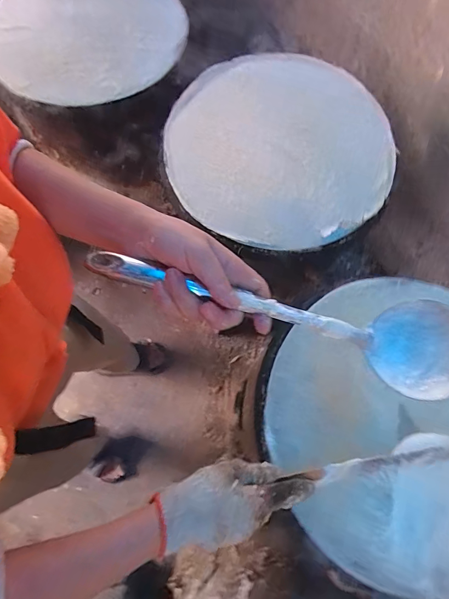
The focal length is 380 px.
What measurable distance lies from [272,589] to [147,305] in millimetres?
991

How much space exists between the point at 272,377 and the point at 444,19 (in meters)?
0.831

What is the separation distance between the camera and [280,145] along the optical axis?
1.977 feet

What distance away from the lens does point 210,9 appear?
0.704m

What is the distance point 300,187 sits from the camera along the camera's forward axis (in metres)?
0.588

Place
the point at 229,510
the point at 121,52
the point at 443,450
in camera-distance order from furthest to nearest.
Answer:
the point at 121,52 > the point at 443,450 > the point at 229,510

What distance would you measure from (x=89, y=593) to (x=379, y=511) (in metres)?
0.321

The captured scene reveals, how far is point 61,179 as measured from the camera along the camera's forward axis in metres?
0.359

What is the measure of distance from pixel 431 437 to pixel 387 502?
92mm

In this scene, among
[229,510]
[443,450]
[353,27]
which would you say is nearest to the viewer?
[229,510]

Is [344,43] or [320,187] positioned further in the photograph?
[344,43]

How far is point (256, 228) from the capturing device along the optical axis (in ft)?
1.879

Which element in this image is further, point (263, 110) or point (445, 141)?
point (445, 141)

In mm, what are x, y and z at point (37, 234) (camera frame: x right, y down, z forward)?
(-170, -60, 342)

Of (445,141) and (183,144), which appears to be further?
(445,141)

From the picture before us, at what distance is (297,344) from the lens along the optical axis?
50.3 cm

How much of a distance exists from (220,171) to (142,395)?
0.932 m

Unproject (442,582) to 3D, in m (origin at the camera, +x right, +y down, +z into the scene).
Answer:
(0.246, 0.318, 0.453)

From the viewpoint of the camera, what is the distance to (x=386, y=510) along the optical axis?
1.522 feet

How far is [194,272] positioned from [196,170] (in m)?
0.346

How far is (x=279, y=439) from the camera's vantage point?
48.6cm

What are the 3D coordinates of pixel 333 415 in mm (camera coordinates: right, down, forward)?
(136, 143, 486)

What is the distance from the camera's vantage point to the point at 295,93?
2.101 ft
